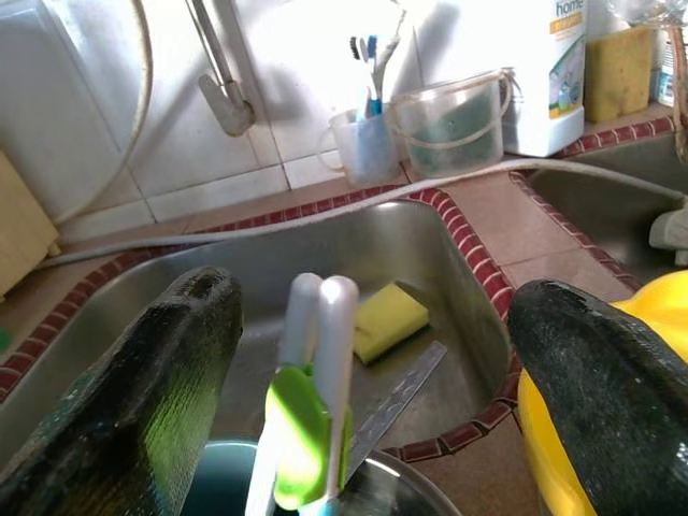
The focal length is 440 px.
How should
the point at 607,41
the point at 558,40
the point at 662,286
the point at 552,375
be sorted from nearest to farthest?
the point at 552,375
the point at 662,286
the point at 558,40
the point at 607,41

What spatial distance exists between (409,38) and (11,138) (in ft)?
1.594

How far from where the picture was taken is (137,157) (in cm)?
53.5

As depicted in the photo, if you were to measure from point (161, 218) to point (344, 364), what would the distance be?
545 millimetres

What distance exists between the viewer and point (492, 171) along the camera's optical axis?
451mm

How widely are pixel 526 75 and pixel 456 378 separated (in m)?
0.310

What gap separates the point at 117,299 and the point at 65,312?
0.057 meters

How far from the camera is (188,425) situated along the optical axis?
7.1 centimetres

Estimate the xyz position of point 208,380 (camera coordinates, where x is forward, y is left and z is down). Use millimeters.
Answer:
(80, 26, 23)

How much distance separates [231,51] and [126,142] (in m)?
0.172

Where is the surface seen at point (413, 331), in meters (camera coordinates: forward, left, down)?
(0.486, -0.072, 0.086)

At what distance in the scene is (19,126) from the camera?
1.672 ft

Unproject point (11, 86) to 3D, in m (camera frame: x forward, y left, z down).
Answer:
(0.489, 0.385, -0.191)

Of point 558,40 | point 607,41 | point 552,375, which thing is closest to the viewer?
point 552,375

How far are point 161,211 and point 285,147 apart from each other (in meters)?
0.187

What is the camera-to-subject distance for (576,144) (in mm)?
479

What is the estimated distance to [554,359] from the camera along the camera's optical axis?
3.24 inches

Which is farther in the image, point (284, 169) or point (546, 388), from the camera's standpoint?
point (284, 169)

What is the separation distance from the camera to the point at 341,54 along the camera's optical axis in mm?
493

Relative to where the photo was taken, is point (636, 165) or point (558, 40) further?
point (636, 165)

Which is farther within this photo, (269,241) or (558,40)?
(269,241)

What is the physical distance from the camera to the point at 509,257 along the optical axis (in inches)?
12.80

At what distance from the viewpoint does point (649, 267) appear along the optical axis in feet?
1.664
